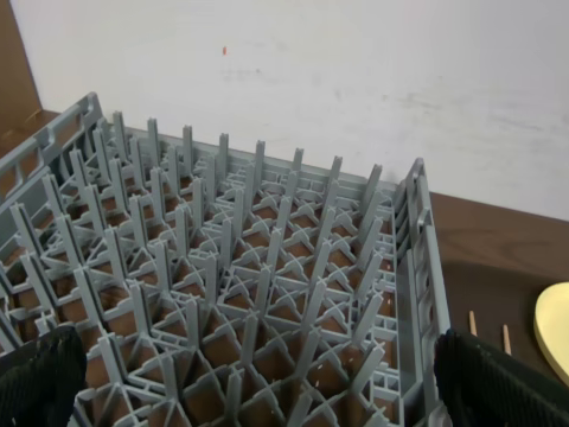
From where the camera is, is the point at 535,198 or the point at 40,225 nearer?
the point at 40,225

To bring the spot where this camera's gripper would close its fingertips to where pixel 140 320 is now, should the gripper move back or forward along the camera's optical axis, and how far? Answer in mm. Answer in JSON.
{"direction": "forward", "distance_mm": 269}

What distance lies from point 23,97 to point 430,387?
2.424 ft

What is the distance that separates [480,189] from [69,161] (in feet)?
2.038

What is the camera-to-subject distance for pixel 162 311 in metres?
0.402

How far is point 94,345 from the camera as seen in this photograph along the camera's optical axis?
1.199 ft

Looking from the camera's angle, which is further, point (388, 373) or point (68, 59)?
point (68, 59)

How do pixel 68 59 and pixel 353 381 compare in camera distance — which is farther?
pixel 68 59

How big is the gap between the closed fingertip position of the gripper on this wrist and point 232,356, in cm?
30.7

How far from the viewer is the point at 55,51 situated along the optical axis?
608 millimetres

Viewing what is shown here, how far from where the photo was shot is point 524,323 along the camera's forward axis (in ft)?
1.533

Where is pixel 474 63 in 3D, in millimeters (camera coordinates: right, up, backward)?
(247, 196, -519)

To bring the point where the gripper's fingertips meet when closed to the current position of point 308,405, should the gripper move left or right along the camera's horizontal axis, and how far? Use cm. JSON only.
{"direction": "right", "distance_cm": 2.9}

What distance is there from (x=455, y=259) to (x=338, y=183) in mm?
193

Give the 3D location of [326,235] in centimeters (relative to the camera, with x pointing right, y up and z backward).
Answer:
(5.4, -2.9, -51.1)

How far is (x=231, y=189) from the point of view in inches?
22.04

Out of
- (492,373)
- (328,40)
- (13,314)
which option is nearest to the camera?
(492,373)

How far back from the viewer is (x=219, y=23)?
0.540m

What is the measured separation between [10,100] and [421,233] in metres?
0.668

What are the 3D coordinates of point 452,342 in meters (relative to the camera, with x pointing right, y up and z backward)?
(0.039, -0.030, -0.092)

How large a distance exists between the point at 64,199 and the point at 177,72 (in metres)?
0.259

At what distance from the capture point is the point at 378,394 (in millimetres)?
366

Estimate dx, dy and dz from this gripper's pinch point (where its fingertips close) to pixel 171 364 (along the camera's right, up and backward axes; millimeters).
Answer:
(-91, -98, -235)

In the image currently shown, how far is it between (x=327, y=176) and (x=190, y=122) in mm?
251

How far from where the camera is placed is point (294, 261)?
1.520 ft

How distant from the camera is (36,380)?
0.072 m

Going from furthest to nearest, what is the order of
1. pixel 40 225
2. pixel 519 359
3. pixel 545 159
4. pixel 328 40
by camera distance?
pixel 545 159, pixel 328 40, pixel 40 225, pixel 519 359
